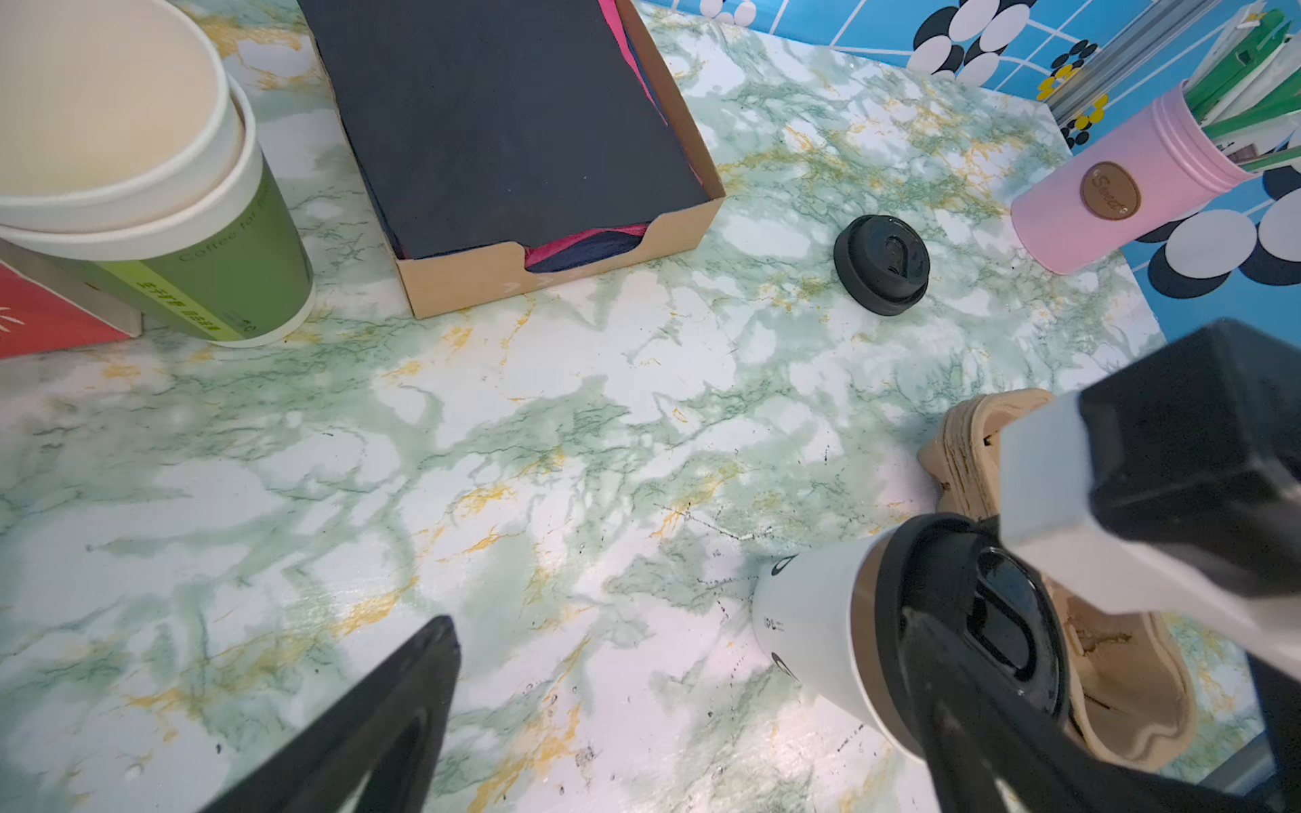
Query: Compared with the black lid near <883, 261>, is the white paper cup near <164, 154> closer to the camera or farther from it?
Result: closer
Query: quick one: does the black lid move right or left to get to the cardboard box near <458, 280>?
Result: left
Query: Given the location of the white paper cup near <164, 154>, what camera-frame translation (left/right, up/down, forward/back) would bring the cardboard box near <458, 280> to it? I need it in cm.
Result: 5.2 left, 1.9 up, 10.1 back
